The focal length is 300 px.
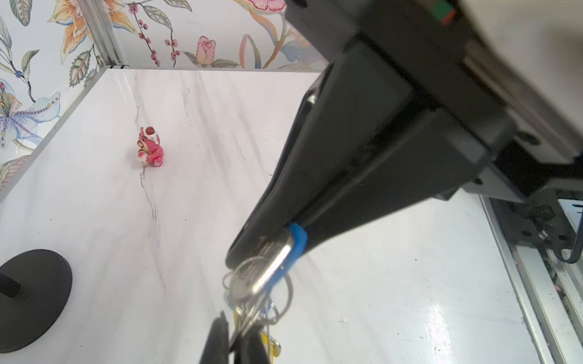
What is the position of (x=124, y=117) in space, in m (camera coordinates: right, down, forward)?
(-0.329, -0.119, 0.537)

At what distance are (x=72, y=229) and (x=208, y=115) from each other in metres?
0.288

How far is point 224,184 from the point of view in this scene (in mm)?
450

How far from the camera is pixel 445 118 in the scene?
0.276 ft

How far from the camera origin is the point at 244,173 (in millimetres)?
465

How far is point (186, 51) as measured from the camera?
691 millimetres

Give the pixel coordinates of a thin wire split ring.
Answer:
[240, 320]

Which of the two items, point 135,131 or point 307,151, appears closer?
point 307,151

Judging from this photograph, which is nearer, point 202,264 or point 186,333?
point 186,333

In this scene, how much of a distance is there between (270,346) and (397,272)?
16.9 cm

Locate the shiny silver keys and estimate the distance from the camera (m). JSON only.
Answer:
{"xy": [268, 263], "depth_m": 0.088}

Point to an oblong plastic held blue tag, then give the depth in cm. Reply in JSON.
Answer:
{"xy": [297, 235], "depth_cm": 9.2}

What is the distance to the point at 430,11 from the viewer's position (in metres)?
0.082

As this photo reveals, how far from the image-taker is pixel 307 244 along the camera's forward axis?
9.9 cm

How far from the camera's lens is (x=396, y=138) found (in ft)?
0.291

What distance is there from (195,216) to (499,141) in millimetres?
381

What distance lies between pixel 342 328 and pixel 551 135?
0.294 meters

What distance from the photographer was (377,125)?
0.086 m

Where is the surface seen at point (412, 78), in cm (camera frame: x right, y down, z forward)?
(3.0, -2.5, 8.3)

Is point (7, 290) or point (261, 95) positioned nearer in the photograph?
point (7, 290)
